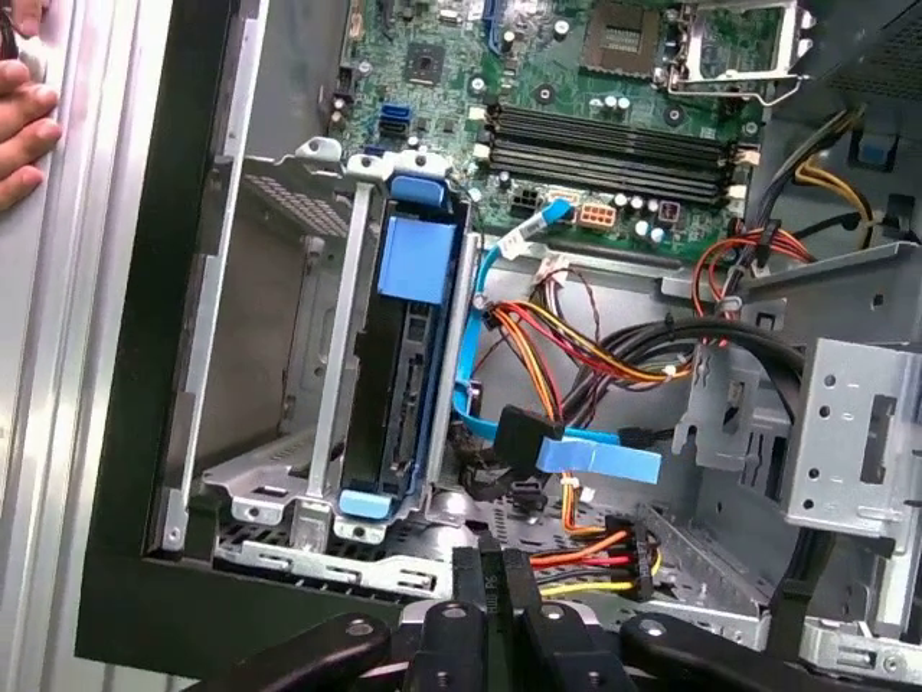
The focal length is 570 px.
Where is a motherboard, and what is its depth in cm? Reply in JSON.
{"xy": [545, 101], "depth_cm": 32.7}
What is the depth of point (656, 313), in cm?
33.8
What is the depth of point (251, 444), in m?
0.286
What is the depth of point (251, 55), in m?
0.180
